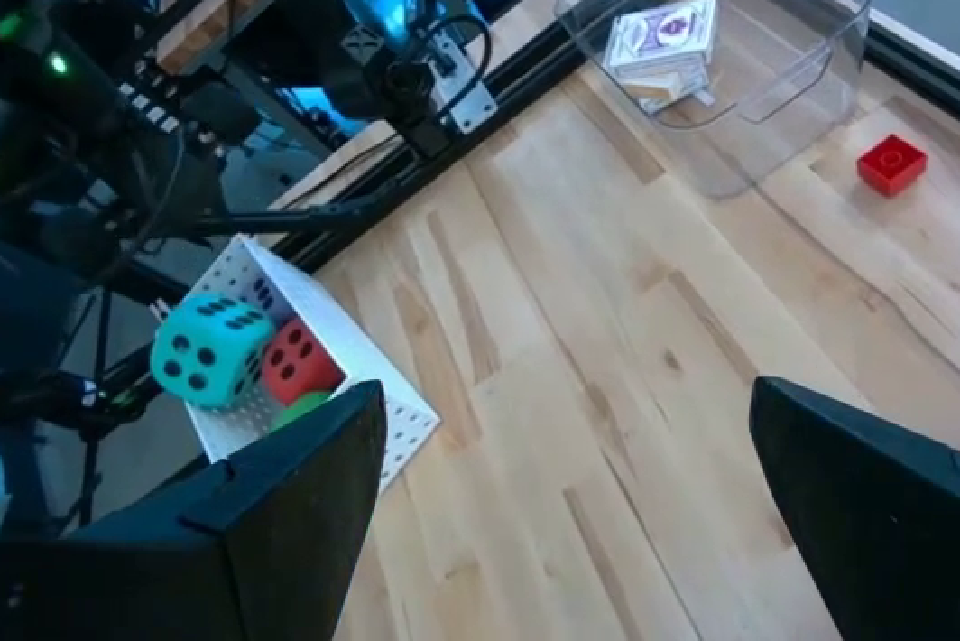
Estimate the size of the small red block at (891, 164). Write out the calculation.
Actual size ≈ 3.5 cm
Opposite edges: (875, 148), (910, 183)
Apparent size = √((910 − 875)² + (183 − 148)²) = 49 px
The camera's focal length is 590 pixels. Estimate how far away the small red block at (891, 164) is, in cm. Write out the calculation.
Distance = focal length × actual size / apparent size = 590 × 3.5 / 49 = 42.1 cm
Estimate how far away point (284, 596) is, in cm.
7.0
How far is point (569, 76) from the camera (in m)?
0.670
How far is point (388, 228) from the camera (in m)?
0.708
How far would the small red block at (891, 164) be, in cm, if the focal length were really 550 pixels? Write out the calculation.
Distance = focal length × actual size / apparent size = 550 × 3.5 / 49 = 39.3 cm
